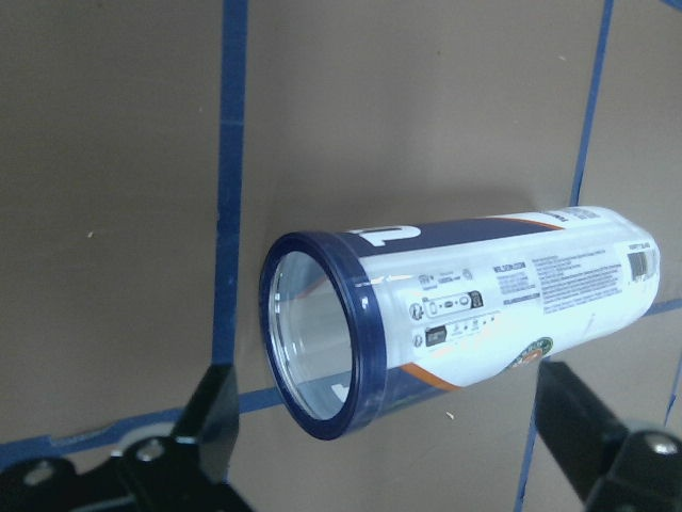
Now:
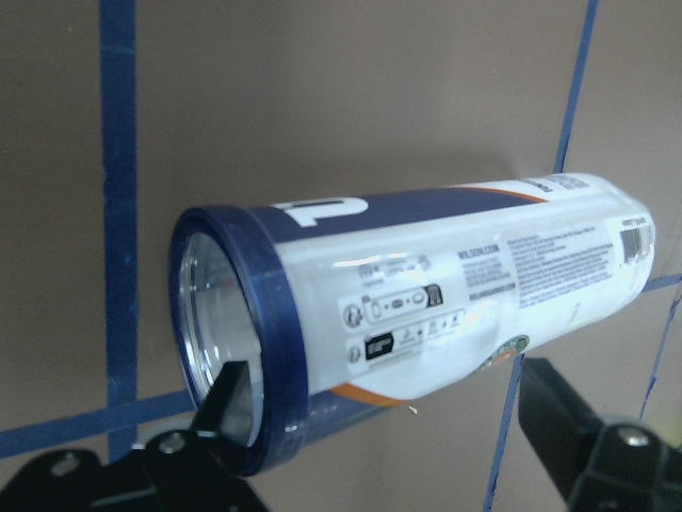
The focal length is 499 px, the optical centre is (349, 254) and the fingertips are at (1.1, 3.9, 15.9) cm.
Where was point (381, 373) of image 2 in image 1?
[437, 358]
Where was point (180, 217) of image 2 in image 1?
[274, 243]
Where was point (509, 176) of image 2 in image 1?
[531, 209]
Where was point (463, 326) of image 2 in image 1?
[498, 325]
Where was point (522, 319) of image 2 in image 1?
[546, 323]
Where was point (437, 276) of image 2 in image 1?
[478, 285]
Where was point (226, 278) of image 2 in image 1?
[302, 291]
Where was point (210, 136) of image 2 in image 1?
[295, 180]
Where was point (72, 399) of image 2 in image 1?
[185, 392]
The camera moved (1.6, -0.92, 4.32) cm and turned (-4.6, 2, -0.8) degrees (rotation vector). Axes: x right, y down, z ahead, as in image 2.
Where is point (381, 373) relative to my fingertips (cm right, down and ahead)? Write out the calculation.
Match in image 1: (437, 358)
Lens distortion: small
With the camera's turn undone = (437, 358) rotated by (4.6, -2, 0.8) degrees = (417, 317)
Parallax in y = 317 - 373 = -56 px
Pixels from centre = 317 - 254 = 63 px
Depth = (focal length * move down - pixels from centre * move ahead) / parallax = (499 * (-0.92) - 63 * 4.32) / (-56) = (-459.08 - 272.16) / (-56) = -731.24 / (-56) = 13.1 cm
Right of the camera = (x - centre x) * depth / focal length = (381 - 349) * 13.1 / 499 = 0.8 cm
Down from the camera = (y - centre y) * depth / focal length = (373 - 254) * 13.1 / 499 = 3.1 cm
From the fingertips = (right, down, depth) - fingertips = (0.8, 3.1, 13.1) - (1.1, 3.9, 15.9) = (-0.3, -0.8, -2.8) cm
Between the fingers? maybe
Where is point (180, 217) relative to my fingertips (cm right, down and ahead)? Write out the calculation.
Match in image 1: (274, 243)
Lens distortion: small
With the camera's turn undone = (274, 243) rotated by (4.6, -2, 0.8) degrees = (256, 201)
Parallax in x = 256 - 180 = 76 px
Pixels from centre = 256 - 349 = -93 px
Depth = (focal length * move right - pixels from centre * move ahead) / parallax = (499 * 1.6 - (-93) * 4.32) / 76 = (798.4 - (-401.76)) / 76 = 1200.16 / 76 = 15.8 cm
Right of the camera = (x - centre x) * depth / focal length = (180 - 349) * 15.8 / 499 = -5.4 cm
Down from the camera = (y - centre y) * depth / focal length = (217 - 254) * 15.8 / 499 = -1.2 cm
From the fingertips = (right, down, depth) - fingertips = (-5.4, -1.2, 15.8) - (1.1, 3.9, 15.9) = (-6.5, -5.1, -0.1) cm
Between the fingers? no
